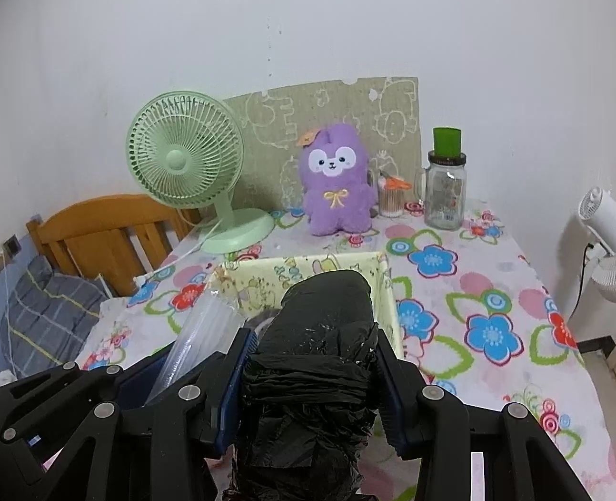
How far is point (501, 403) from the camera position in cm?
21.9

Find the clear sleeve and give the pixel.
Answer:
(199, 336)

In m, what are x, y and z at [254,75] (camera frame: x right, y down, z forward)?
(-0.114, -0.375, 0.539)

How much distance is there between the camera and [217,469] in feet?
0.698

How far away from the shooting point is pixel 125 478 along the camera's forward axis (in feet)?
0.151

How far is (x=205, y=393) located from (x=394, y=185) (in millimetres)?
516

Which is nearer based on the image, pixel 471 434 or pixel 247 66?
pixel 471 434

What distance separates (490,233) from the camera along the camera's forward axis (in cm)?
47.7

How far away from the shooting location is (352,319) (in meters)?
0.103

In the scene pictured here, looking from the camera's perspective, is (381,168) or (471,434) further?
(381,168)

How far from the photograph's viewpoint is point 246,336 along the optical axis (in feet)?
0.357

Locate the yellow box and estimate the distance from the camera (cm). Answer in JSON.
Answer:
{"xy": [384, 298], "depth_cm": 25.9}

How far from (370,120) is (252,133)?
0.846ft

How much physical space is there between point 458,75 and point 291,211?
1.605ft

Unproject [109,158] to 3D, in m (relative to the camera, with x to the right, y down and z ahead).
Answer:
(-0.578, -0.273, 0.684)

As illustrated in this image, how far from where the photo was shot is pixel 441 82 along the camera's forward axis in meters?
0.484

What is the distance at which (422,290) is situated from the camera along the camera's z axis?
387mm

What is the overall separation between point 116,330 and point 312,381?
0.472m

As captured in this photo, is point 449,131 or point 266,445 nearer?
point 266,445
